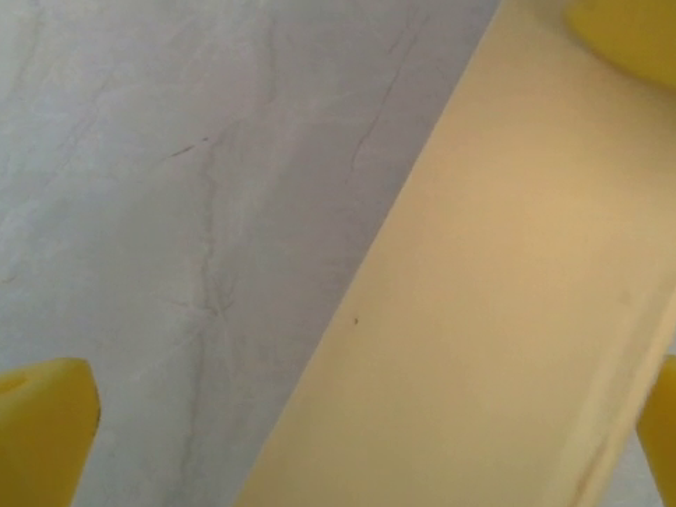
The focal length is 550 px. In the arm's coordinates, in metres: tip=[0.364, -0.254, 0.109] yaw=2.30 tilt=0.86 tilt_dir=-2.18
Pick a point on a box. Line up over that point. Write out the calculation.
Box: pixel (521, 263)
Where the gripper would land: (364, 388)
Gap right in the picture ≈ 0.027 m
Gap up in the picture ≈ 0.017 m
Picture right, in the arm's axes = (cos(yaw), sin(yaw)) = (cos(2.30), sin(2.30)) = (-0.666, 0.746)
Picture up, in the arm's axes = (-sin(yaw), cos(yaw)) = (-0.746, -0.666)
Move = gap right * picture right + gap up * picture up = 0.027 * (-0.666, 0.746) + 0.017 * (-0.746, -0.666) = (-0.031, 0.009) m
Goal = tip + move = (0.364, -0.254) + (-0.031, 0.009) = (0.333, -0.245) m
Distance to move = sqrt((-0.031)^2 + 0.009^2) = 0.032 m
Lined up to begin with (within 0.02 m)? 0.032 >= 0.02, so no
